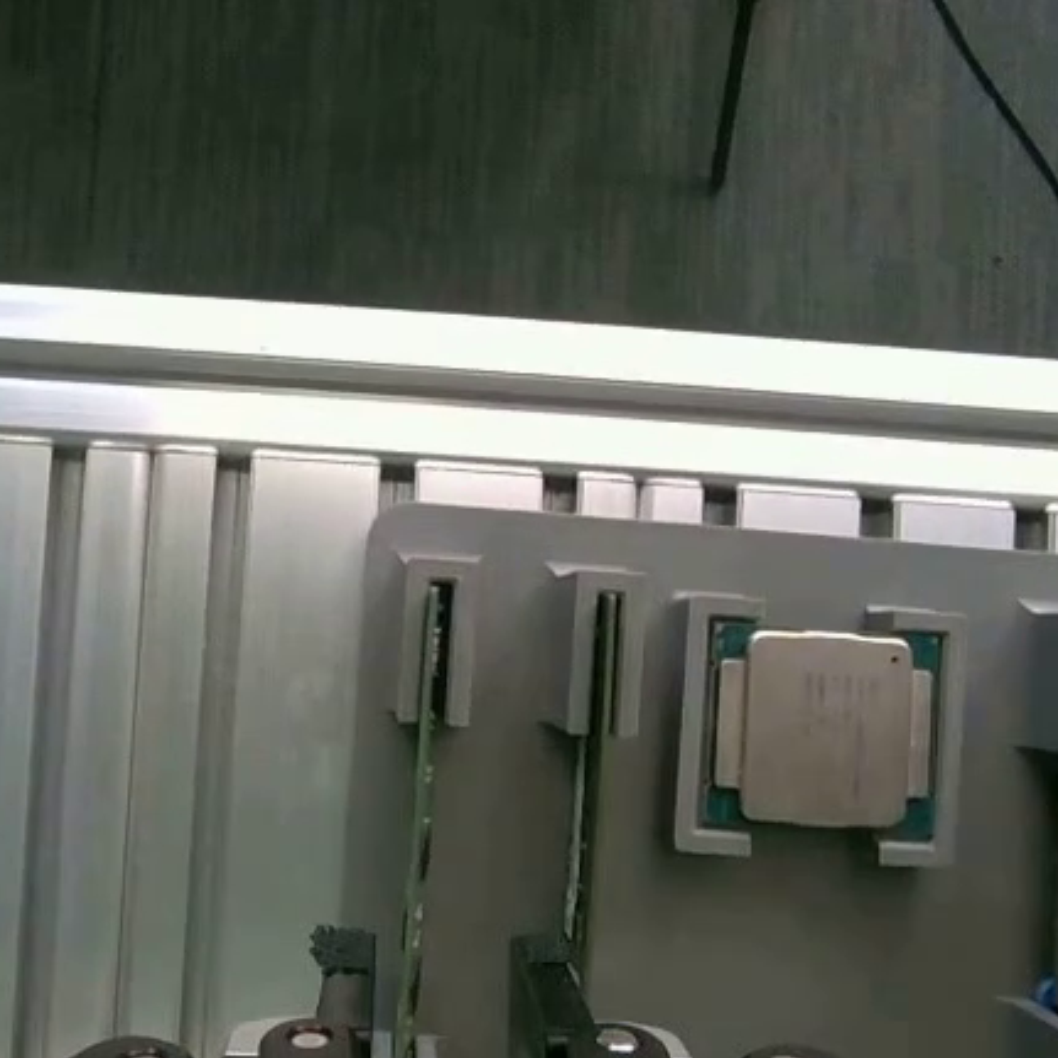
Would the square silver processor chip need to be nudged right or left to be horizontally centred in the image?
Left.
If the fingers spread to 8 cm, is the square silver processor chip narrow enough for them? Answer yes or no.
Yes.
